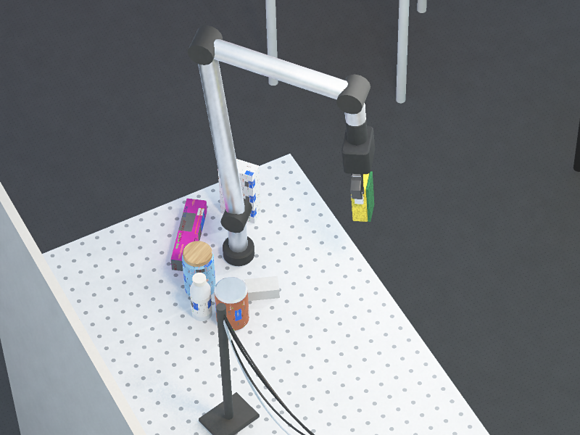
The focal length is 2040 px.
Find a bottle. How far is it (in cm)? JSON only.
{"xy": [201, 298], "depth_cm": 451.3}
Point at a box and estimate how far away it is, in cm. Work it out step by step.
Location: (188, 229)
Opposite edges: (177, 232), (199, 237)
Apparent span = √((199 - 177)² + (237 - 232)²) = 23 px
Actual span ≈ 5.3 cm
Depth = focal length × actual span / apparent span = 2040 × 5.3 / 23 = 470.1 cm
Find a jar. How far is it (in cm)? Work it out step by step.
Location: (198, 262)
Opposite edges: (182, 269), (213, 267)
Apparent span = √((213 - 182)² + (269 - 267)²) = 31 px
Actual span ≈ 6.9 cm
Depth = focal length × actual span / apparent span = 2040 × 6.9 / 31 = 454.1 cm
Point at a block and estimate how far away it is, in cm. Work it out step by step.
Location: (262, 288)
Opposite edges: (248, 289), (278, 286)
Apparent span = √((278 - 248)² + (289 - 286)²) = 30 px
Actual span ≈ 6.9 cm
Depth = focal length × actual span / apparent span = 2040 × 6.9 / 30 = 469.2 cm
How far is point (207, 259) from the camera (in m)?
4.523
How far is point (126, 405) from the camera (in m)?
3.811
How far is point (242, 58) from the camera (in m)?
4.171
